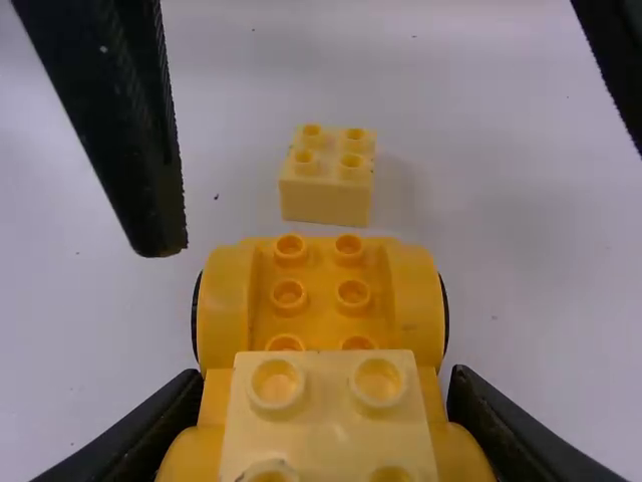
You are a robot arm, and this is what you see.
Looking at the image, how far left or right of the fingertips is the yellow block car at (321, 306)? -> left 0.1 centimetres
Distance from the jaw tips to the yellow block car at (321, 306) along the approach axis? -> 1.0 centimetres
does the gripper's pointing line pass within 3.9 centimetres of the light yellow block at (326, 197) -> yes
Please tell me how far I should go up or down in the gripper's frame to center on the yellow block car at (321, 306). -> up 1.7 centimetres
what's the forward distance to the light yellow block at (326, 197) from the fingertips along the gripper's pointing direction -> 6.3 centimetres
